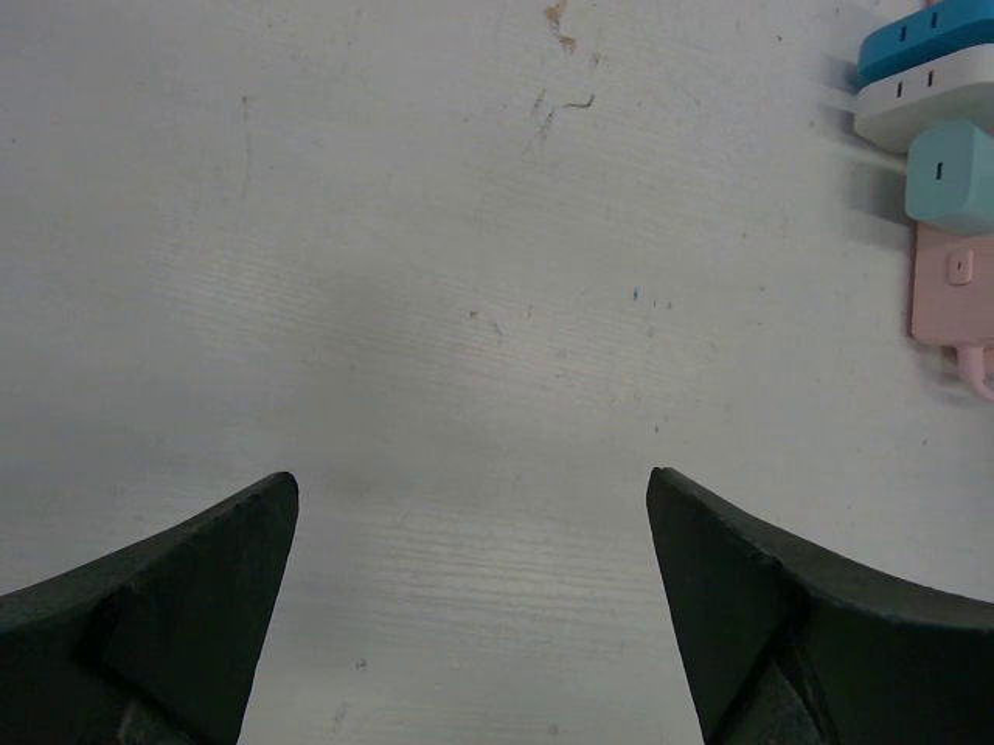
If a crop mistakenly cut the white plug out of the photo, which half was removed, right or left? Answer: Right
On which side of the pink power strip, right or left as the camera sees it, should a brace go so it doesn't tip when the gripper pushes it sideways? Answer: Right
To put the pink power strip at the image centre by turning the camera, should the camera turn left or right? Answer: Right
